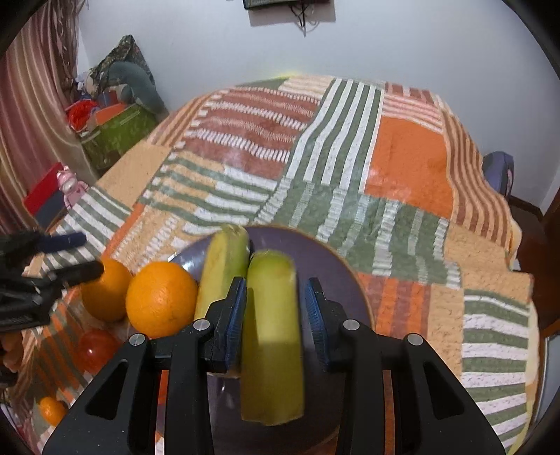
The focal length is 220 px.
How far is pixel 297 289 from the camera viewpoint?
147 millimetres

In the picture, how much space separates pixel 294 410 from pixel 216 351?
0.058 m

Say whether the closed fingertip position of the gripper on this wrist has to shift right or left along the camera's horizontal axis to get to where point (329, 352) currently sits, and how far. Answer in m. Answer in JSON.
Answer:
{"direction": "right", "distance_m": 0.017}

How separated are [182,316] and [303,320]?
0.081 m

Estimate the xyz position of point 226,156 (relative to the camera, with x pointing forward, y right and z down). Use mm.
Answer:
(287, -67, -106)

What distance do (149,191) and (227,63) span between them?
1.048m

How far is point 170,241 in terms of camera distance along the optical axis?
0.227 m

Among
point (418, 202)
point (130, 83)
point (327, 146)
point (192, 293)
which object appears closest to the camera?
point (192, 293)

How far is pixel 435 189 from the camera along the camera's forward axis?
0.667ft

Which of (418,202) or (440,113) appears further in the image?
(440,113)

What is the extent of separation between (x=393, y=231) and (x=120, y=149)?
56.91 inches

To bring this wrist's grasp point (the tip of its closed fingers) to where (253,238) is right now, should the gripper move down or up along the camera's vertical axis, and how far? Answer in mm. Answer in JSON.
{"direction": "up", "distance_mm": 31}

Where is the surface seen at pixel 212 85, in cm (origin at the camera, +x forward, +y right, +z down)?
(101.7, -35.7, -85.6)

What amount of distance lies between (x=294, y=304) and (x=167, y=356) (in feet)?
0.278

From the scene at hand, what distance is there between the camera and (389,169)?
0.749 ft

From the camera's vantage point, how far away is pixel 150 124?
1196mm

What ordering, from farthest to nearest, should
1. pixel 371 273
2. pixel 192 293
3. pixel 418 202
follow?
pixel 418 202 > pixel 371 273 > pixel 192 293

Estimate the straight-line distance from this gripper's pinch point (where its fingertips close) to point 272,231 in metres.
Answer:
0.064

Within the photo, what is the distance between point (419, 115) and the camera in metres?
0.273

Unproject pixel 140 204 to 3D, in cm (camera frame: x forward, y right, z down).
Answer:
(27.6, -19.8, -4.1)

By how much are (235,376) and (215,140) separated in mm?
300

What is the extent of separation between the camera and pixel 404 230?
0.207 meters

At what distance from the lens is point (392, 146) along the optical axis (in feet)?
0.809

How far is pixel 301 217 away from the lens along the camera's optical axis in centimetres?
24.5

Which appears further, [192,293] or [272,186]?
[272,186]

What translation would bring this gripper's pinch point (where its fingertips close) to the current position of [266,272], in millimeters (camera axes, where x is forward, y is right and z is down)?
(8, -6, -11)
